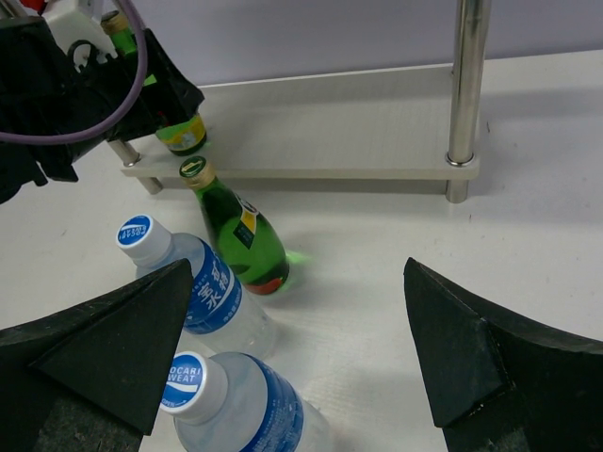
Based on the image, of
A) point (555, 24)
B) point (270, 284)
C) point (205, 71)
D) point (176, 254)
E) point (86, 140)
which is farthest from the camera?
point (205, 71)

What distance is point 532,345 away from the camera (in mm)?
66

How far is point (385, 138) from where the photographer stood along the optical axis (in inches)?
17.68

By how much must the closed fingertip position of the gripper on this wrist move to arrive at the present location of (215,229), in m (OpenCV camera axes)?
(-0.083, -0.013, 0.200)

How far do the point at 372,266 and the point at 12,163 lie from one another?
0.35m

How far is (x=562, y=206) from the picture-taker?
40.8cm

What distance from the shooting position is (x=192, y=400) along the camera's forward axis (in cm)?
17.0

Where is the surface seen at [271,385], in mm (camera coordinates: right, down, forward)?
(-22, 94, 216)

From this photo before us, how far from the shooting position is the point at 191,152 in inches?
20.86

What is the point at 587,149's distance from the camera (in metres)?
0.45

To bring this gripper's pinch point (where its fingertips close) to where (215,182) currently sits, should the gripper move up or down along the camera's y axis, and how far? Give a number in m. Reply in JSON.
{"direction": "up", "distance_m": 0.055}

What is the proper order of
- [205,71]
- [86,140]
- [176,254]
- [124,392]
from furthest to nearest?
[205,71] > [86,140] > [176,254] > [124,392]

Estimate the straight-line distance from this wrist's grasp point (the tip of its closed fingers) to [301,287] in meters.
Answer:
0.29

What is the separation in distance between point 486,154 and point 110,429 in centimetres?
49.9

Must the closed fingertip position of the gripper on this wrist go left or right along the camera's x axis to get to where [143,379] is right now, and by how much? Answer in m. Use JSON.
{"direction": "left", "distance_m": 0.044}

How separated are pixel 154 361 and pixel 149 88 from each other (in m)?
0.37

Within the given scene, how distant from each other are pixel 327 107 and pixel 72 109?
0.31 meters

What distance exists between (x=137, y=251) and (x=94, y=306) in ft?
0.50

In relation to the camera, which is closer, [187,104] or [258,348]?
[258,348]

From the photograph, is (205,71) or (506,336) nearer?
(506,336)

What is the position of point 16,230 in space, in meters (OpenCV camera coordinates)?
(-0.512, 0.011, 0.641)

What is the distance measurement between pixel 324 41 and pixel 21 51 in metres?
0.48

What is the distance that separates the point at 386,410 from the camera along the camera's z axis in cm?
33.4

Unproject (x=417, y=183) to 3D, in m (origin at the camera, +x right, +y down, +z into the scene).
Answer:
(0.140, -0.053, 0.479)

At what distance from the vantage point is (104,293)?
0.50 meters

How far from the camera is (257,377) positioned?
0.21 m
